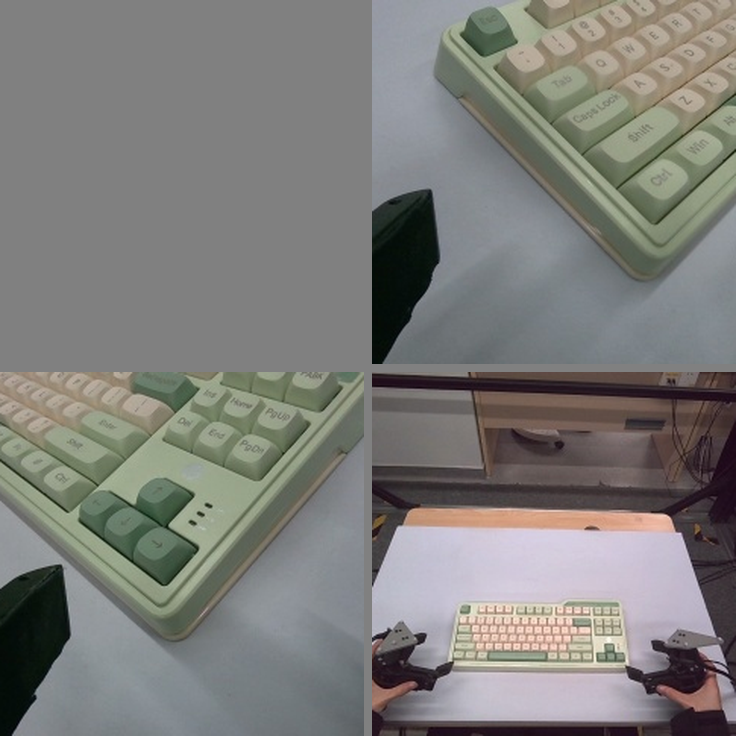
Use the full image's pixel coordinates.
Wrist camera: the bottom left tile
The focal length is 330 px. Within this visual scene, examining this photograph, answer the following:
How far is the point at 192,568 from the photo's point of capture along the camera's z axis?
4.69 inches

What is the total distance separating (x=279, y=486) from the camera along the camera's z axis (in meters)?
0.129

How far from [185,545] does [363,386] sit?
0.110 m

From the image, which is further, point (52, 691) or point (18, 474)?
point (18, 474)

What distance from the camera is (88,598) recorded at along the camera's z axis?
0.489ft

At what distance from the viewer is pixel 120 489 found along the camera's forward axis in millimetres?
150

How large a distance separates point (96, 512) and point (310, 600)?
0.093 meters

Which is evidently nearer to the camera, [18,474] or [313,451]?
[313,451]

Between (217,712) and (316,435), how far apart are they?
11.6 cm

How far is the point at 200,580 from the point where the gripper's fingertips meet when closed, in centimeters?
0.8

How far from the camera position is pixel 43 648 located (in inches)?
3.18

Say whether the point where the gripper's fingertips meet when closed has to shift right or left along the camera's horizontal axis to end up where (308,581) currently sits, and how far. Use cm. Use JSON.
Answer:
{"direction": "right", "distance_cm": 3.8}

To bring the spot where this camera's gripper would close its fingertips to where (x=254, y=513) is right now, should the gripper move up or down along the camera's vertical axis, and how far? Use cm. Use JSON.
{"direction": "up", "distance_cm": 2.4}

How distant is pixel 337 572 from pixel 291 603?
23 millimetres

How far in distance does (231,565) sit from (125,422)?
0.095 metres

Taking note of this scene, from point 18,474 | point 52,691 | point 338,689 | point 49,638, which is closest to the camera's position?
point 49,638

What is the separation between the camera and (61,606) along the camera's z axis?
90 mm

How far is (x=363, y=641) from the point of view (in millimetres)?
114

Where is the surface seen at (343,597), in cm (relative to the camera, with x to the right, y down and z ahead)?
(6.2, 1.7, 12.4)

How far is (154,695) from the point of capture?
119mm

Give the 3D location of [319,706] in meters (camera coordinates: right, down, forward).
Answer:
(0.045, 0.050, 0.106)

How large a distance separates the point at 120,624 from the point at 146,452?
81 mm

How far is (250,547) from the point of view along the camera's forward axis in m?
0.133

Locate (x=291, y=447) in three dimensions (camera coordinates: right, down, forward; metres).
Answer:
(0.046, -0.045, 0.135)

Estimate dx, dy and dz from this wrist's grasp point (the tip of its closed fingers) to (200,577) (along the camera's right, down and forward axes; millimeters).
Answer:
(-5, 0, 6)

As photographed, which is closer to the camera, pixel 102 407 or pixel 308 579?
pixel 308 579

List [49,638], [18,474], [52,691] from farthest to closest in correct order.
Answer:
[18,474]
[52,691]
[49,638]
